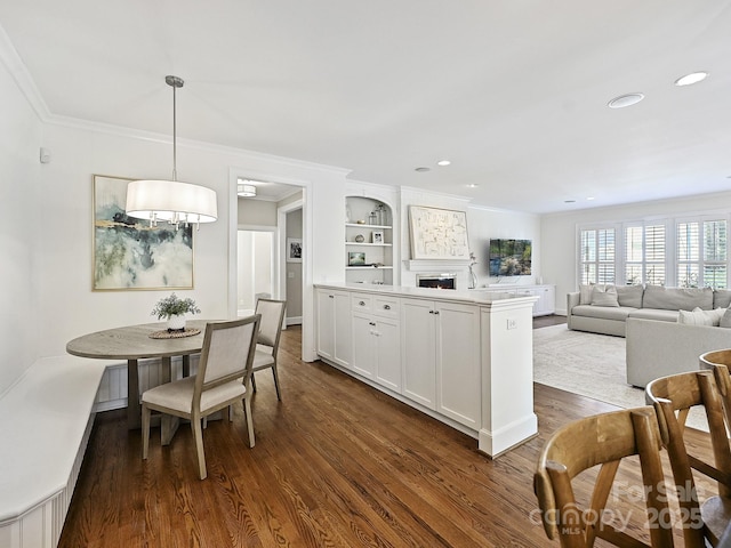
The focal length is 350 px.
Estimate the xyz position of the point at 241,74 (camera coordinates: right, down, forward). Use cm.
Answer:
(-86, -139, 240)

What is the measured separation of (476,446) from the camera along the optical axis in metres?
2.40

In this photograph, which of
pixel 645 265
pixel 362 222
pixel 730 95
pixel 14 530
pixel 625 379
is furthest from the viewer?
pixel 645 265

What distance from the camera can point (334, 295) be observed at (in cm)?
419

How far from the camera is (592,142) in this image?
3.70 meters

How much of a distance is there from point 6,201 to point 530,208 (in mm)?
8509

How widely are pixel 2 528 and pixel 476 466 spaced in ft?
7.38

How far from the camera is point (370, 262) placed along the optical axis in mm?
5926

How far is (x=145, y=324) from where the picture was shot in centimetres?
310

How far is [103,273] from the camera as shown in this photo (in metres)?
3.21

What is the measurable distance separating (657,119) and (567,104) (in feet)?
3.37

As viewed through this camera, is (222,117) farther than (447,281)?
No

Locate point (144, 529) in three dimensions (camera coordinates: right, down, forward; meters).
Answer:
(-1.08, 1.25, 1.69)

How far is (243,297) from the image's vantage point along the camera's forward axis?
325 inches

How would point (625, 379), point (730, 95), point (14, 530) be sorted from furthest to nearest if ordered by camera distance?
point (625, 379) > point (730, 95) > point (14, 530)

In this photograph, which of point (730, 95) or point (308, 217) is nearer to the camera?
point (730, 95)

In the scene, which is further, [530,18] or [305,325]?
[305,325]

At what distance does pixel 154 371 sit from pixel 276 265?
4073mm

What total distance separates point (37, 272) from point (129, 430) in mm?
1560

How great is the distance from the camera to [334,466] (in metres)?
2.20

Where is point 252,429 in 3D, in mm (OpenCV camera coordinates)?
(-803, 1113, 2467)

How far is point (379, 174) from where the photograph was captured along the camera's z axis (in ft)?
16.4

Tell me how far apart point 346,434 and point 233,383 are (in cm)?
92
